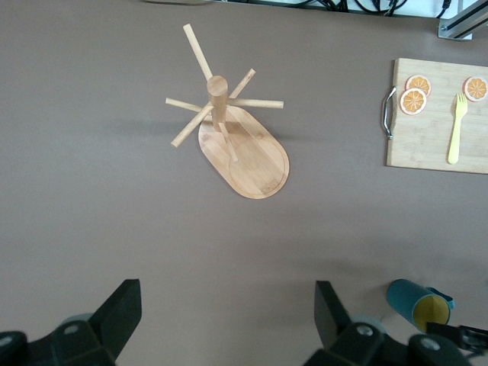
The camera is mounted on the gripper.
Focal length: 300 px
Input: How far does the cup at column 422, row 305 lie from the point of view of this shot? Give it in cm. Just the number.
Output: 58.7
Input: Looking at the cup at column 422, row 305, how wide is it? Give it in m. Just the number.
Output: 0.081
